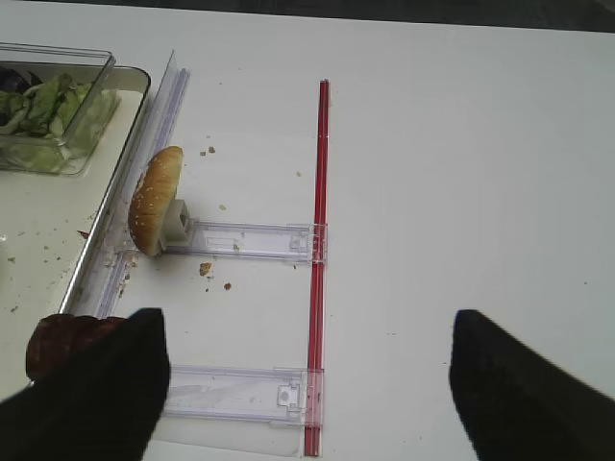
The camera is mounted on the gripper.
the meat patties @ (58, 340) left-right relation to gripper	Left
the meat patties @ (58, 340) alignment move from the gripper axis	Left 15.0 centimetres, then down 9.9 centimetres
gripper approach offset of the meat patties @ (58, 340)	13.8 centimetres
